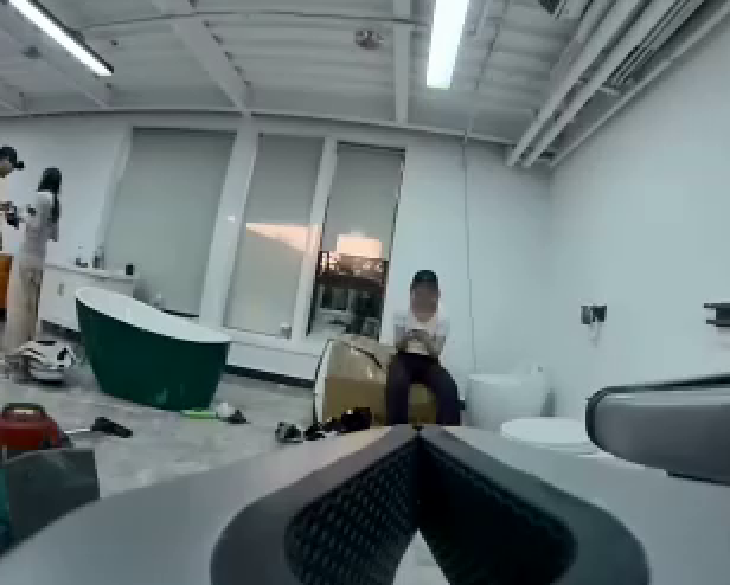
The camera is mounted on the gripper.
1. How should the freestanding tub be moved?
Have two or more people lift it from underneath, keeping it level and not dragging it.
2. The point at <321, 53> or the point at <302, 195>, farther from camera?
the point at <302, 195>
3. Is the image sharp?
No, it's rather soft and blurry.
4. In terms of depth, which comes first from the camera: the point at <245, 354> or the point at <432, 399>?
the point at <432, 399>
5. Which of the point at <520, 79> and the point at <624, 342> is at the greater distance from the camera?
the point at <520, 79>
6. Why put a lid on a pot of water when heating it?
The lid traps heat, so the water boils sooner and uses less energy.
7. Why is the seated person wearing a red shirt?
The seated person's shirt is white, not red.
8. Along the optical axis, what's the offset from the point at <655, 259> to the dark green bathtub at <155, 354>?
~64 centimeters
